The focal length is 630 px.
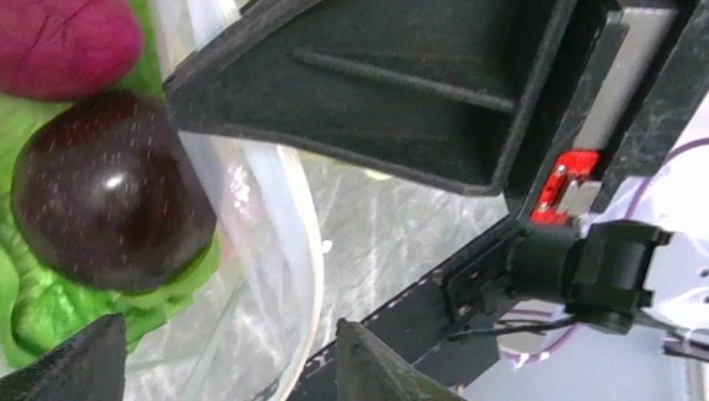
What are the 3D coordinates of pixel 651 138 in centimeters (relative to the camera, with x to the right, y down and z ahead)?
(5.4, -1.1, 12.6)

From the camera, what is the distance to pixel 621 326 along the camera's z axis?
1.689 ft

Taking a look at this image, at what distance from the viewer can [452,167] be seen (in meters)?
0.149

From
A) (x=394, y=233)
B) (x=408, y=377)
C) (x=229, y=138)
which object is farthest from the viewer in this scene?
(x=394, y=233)

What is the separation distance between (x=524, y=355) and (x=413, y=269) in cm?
18.2

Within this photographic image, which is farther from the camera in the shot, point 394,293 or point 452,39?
point 394,293

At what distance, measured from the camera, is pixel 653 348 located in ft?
2.743

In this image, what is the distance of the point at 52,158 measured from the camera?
0.539ft

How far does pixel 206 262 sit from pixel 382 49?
9.3cm

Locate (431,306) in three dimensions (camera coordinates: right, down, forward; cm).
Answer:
(6.6, 9.4, 55.9)

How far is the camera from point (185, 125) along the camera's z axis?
15.1 centimetres

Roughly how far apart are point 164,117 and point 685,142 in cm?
74.8

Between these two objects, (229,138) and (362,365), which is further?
(229,138)

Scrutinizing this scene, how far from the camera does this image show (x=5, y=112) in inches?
7.63

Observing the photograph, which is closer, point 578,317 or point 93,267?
point 93,267

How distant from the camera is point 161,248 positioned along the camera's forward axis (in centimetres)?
17.4

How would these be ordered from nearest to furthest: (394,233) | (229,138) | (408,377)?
1. (408,377)
2. (229,138)
3. (394,233)

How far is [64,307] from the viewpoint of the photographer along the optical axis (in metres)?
0.201

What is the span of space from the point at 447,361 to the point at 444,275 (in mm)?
79

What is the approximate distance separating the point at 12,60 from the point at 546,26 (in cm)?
13.6

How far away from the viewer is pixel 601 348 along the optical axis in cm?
75.3

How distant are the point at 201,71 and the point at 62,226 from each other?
0.206 ft

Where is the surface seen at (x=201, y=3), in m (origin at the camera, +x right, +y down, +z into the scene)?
(-0.035, -0.045, 0.144)
